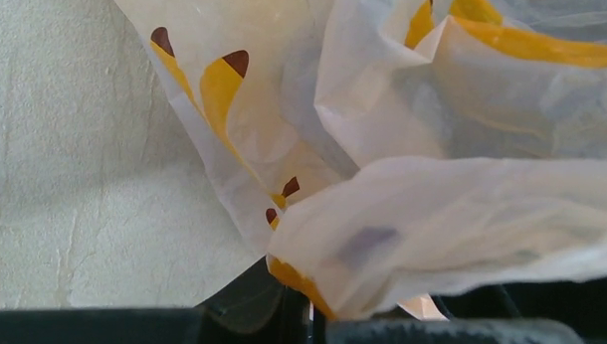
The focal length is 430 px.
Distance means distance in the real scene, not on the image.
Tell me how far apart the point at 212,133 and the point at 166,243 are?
55 millimetres

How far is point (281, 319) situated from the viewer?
7.2 centimetres

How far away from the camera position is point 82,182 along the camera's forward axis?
0.17m

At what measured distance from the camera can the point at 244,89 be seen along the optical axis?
0.16 m

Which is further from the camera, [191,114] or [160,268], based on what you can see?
[160,268]

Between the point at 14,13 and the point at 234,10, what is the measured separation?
0.224 feet

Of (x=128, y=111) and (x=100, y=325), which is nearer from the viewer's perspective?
(x=100, y=325)

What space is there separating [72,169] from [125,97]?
33 mm

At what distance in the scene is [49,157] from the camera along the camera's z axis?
0.525 feet

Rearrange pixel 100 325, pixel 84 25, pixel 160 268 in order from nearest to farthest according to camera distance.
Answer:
1. pixel 100 325
2. pixel 84 25
3. pixel 160 268

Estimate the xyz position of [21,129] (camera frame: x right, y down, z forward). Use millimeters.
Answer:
(-96, -15, 152)

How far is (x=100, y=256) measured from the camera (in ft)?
0.60

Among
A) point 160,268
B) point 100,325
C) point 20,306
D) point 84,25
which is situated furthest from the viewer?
point 160,268

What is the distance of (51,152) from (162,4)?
6.7cm

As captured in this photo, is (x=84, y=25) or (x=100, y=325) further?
(x=84, y=25)

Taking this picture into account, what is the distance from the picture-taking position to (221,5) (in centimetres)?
15.4

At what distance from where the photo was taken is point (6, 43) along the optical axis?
0.14 m

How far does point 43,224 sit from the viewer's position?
16.8cm

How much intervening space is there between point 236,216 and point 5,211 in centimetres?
8.5

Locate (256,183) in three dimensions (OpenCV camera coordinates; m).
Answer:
(-0.020, 0.005, 0.187)

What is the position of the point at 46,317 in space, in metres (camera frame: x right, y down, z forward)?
(-0.020, 0.012, 0.036)

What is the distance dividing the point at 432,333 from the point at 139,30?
0.15 m

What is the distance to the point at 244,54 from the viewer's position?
15.7 centimetres
